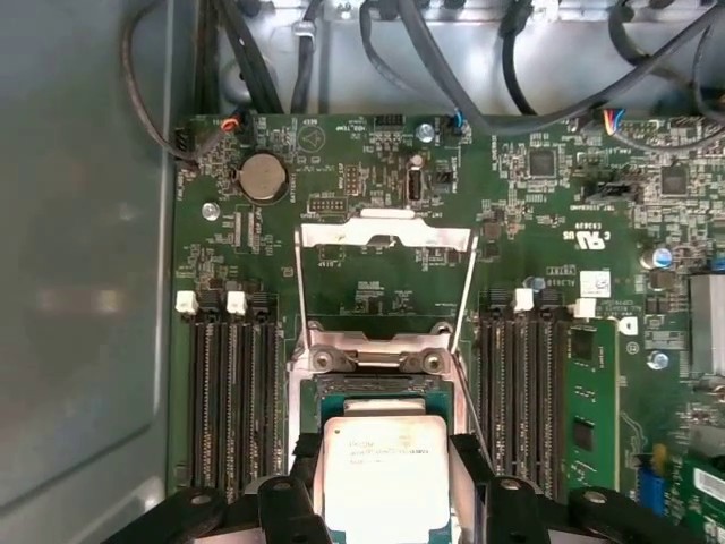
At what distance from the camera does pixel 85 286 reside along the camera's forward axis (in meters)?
0.141

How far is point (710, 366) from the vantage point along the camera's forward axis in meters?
0.181

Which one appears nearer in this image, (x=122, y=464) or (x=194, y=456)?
(x=122, y=464)

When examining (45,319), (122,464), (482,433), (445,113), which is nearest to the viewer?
(45,319)

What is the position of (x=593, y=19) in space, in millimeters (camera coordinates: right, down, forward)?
(115, -126, 218)

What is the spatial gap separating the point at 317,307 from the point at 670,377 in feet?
0.508

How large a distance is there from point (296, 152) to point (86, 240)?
0.306 feet

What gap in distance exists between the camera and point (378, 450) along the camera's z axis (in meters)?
0.155

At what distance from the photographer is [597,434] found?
16.5cm

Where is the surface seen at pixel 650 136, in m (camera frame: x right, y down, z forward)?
(0.129, -0.062, 0.197)

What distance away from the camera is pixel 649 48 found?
21.4cm

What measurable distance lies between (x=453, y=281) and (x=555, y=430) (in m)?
0.074

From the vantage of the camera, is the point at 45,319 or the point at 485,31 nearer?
the point at 45,319

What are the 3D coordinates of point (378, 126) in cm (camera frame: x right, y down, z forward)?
(0.8, -6.5, 19.5)

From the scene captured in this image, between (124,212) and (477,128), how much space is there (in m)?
0.149

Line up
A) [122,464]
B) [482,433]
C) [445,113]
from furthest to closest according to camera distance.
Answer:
1. [445,113]
2. [482,433]
3. [122,464]

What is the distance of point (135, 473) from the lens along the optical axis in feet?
0.559

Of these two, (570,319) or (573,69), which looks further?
(573,69)

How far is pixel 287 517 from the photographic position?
0.096 metres

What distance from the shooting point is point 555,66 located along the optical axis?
0.700 ft

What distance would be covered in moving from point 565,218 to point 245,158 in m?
0.142

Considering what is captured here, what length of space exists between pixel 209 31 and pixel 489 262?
173 mm

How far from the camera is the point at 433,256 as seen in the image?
19.6cm
